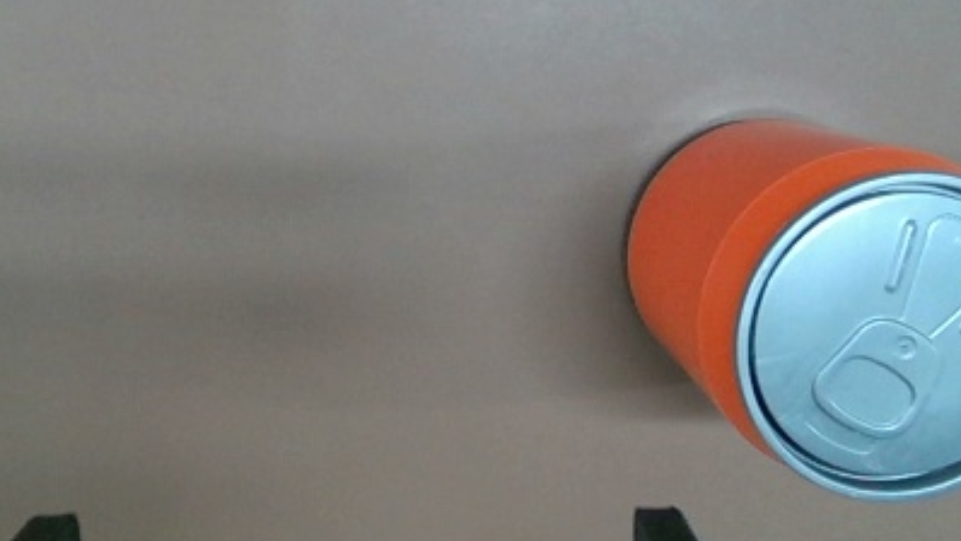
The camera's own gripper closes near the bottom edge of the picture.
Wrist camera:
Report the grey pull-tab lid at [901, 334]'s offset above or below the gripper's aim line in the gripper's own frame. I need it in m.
down: 0.044 metres

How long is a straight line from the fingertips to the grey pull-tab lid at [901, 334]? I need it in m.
0.369 metres

